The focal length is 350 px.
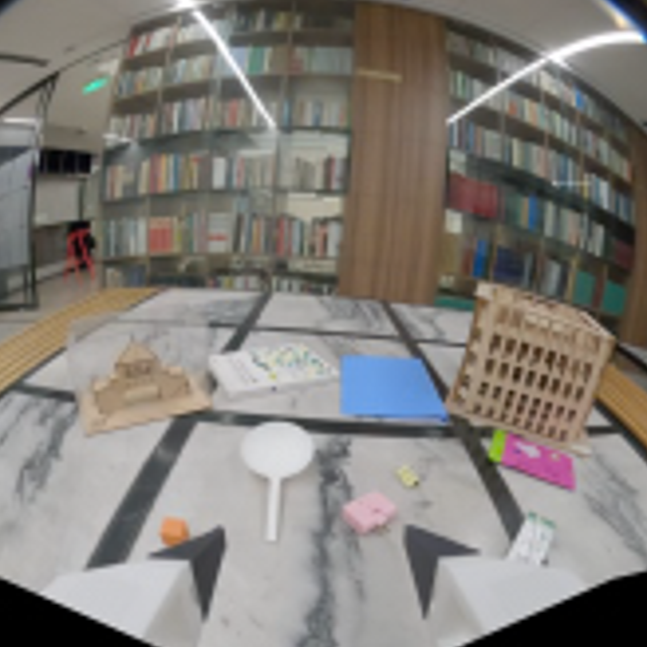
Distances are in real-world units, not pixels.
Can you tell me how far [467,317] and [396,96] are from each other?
5.386 feet

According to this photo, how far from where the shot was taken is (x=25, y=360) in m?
0.777

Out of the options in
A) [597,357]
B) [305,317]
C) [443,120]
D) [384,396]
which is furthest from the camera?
[443,120]

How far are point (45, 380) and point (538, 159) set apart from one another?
3.180 m

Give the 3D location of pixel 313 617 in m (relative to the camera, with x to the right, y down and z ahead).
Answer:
(-0.007, 0.311, 0.269)

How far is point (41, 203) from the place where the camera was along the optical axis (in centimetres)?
396.3

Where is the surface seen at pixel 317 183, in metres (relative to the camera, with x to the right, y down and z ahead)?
(-0.033, -0.999, 2.305)

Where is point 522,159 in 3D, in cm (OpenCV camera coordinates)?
(154.2, -133.2, 211.1)

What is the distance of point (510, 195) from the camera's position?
2.243 m

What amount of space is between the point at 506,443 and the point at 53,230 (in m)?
6.711

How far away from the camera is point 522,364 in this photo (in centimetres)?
64.8

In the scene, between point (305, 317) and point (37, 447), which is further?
point (305, 317)

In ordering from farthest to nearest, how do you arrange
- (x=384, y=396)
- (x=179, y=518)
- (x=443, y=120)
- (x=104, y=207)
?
(x=104, y=207) → (x=443, y=120) → (x=384, y=396) → (x=179, y=518)

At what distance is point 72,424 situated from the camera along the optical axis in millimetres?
541

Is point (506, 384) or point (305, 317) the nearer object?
point (506, 384)

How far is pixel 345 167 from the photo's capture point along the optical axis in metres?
2.265

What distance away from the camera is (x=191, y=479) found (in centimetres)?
46.4

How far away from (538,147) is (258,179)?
2209mm

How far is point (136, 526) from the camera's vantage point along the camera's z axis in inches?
13.86

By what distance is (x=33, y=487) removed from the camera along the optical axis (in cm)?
35.4

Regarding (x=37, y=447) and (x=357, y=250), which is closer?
(x=37, y=447)

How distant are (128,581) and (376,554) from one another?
393mm

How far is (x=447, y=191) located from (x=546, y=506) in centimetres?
228.7
